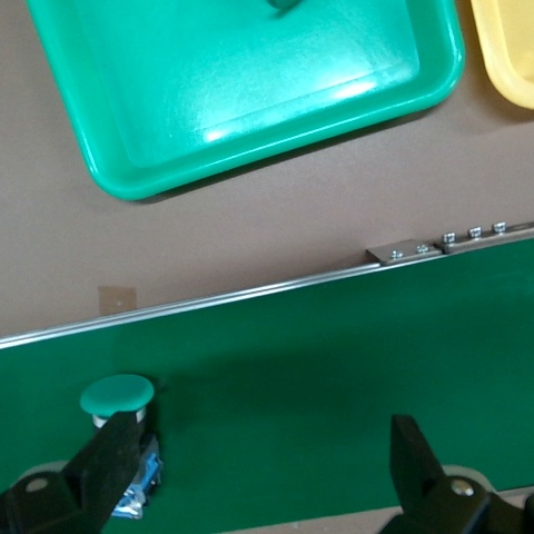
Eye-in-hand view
the move, not forward, that aims the claw at the green tray near <184, 91>? Roughly is fine. -> 7 cm left, 17 cm up
In the approach direction, what's the distance between the fingertips and the green-capped button near <114, 394>? Roughly is fine. -> about 8 cm
How far is the green tray near <184, 91> from where the picture was taken? Roughly is fine. -> about 30 cm
left or right for the green-capped button near <114, 394> -> left
